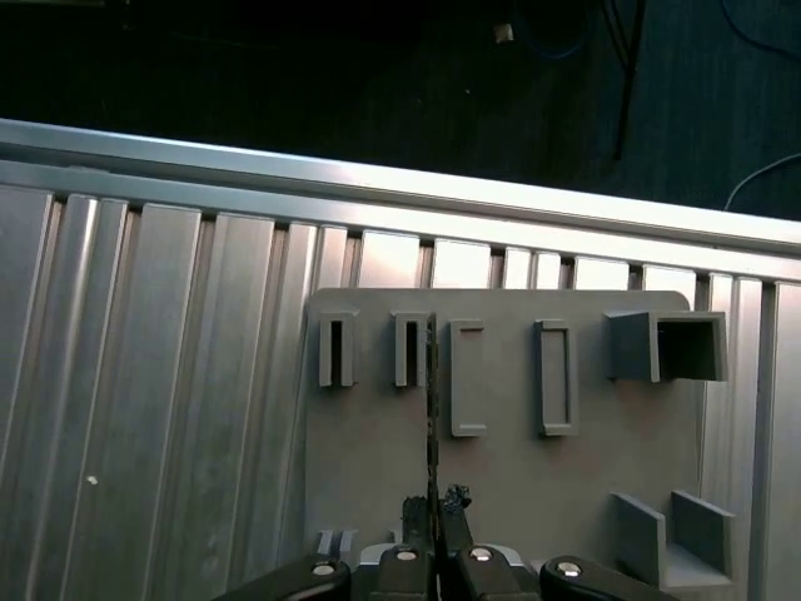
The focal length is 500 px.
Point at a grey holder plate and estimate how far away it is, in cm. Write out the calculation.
Location: (543, 435)
Opposite edges: (306, 423), (696, 428)
Span in the image = √((696 - 306)² + (428 - 423)²) = 390 px
Physical span ≈ 20.7 cm
Depth = focal length · physical span / span in the image = 500 · 20.7 / 390 = 26.5 cm
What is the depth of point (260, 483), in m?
0.254
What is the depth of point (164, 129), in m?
1.079
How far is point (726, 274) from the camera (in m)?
0.281
